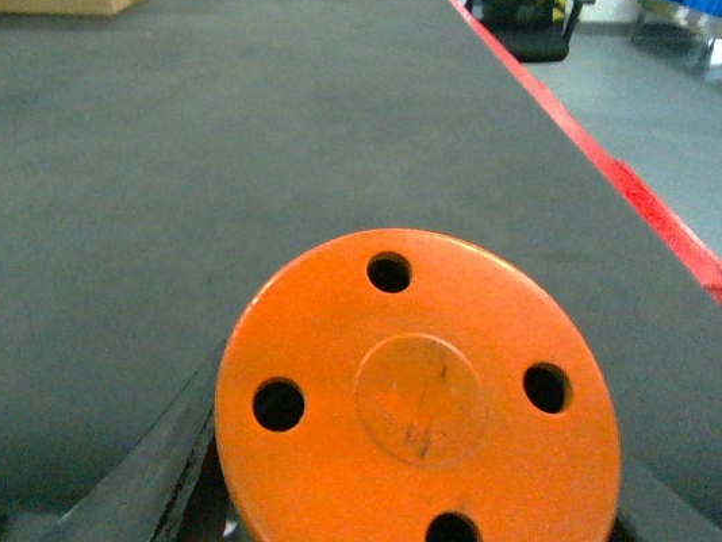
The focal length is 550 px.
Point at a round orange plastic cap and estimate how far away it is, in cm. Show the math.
Pixel: (411, 396)
Edges: (218, 385), (605, 385)
Size in pixels = 605 - 218 = 387 px
True size ≈ 4.8 cm
Depth = focal length × true size / size in pixels = 550 × 4.8 / 387 = 6.8 cm
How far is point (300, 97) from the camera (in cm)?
78.7
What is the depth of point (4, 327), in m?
0.392
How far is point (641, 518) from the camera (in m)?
0.063
